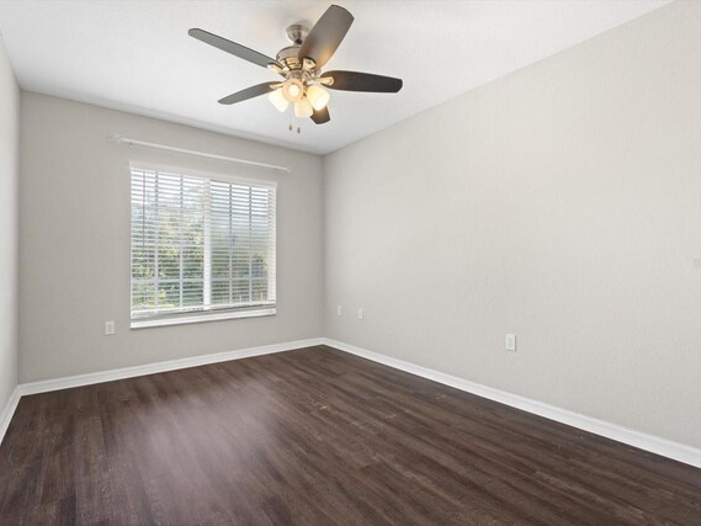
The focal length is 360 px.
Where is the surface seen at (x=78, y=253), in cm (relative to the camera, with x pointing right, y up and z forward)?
(-244, 9, 322)

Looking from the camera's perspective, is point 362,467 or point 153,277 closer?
point 362,467

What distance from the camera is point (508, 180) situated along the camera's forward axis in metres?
2.84

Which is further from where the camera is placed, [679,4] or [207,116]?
[207,116]

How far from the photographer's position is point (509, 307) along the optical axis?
2.84m

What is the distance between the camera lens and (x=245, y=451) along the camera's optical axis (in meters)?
2.11

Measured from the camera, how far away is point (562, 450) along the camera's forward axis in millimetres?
2135

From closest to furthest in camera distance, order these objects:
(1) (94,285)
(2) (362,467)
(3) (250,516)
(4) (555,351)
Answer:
(3) (250,516) → (2) (362,467) → (4) (555,351) → (1) (94,285)

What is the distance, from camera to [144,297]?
358 centimetres

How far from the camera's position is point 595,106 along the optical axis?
93.0 inches

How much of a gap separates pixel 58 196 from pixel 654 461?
469cm

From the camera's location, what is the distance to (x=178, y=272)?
377 centimetres

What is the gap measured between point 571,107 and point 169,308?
3.90 meters

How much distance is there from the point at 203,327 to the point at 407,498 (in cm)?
292

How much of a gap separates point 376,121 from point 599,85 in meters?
1.95

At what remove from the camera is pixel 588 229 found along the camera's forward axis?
7.90ft

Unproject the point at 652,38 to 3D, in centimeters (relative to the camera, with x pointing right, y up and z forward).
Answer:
(174, 130, 212)

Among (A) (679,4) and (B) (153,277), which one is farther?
(B) (153,277)

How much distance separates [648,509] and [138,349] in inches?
153

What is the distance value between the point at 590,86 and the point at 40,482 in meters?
3.89

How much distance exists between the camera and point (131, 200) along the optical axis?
11.5ft

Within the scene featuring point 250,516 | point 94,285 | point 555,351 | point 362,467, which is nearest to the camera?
point 250,516

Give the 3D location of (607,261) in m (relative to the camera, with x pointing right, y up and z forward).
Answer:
(1.63, 0.01, 2.32)
